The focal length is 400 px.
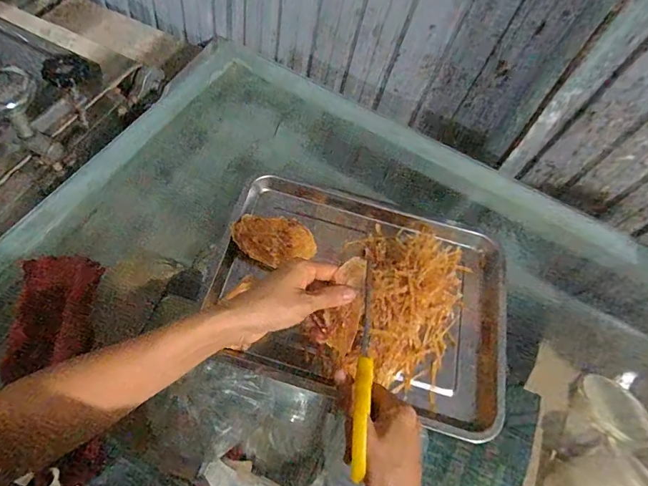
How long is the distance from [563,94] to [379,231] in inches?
14.08

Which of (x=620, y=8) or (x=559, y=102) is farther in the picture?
(x=559, y=102)

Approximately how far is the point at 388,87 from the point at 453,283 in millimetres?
513

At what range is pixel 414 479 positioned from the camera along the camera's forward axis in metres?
0.363

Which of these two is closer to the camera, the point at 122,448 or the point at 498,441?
the point at 122,448

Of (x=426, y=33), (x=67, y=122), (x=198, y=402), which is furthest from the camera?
(x=198, y=402)

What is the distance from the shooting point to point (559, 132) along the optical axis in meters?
0.825

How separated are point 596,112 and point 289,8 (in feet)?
2.017

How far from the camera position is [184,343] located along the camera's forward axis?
0.336 m

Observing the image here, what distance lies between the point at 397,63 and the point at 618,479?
98.3cm

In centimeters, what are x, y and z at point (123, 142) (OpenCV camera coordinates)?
(-32.3, -16.0, 60.8)

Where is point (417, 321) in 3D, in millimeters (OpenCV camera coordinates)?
(110, 96, 513)

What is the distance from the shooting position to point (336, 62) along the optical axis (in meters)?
0.895

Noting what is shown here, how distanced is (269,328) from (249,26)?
2.606 ft

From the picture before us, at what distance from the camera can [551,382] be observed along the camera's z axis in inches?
44.47

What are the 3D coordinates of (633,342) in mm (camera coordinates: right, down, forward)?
(810, 264, 1186)

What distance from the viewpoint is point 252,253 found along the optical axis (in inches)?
21.36

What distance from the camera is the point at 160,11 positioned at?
0.985 meters

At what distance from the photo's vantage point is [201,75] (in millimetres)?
708

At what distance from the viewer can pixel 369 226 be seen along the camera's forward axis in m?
0.622

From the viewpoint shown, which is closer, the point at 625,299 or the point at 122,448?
the point at 122,448

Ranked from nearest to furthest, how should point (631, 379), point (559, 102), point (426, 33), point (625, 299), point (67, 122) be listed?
point (67, 122)
point (559, 102)
point (426, 33)
point (625, 299)
point (631, 379)

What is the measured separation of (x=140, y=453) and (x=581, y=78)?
3.470 feet
